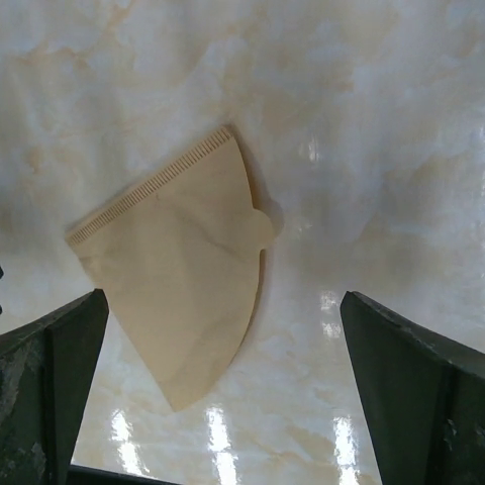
Is the brown paper coffee filter at [172, 248] within 2.4 centimetres of the gripper's line of approach?
Answer:
No.
The brown paper coffee filter at [172, 248] — how far ahead of the fingertips along the approach axis? No need to be exact. Write numbers in words.
Answer:
Five centimetres.
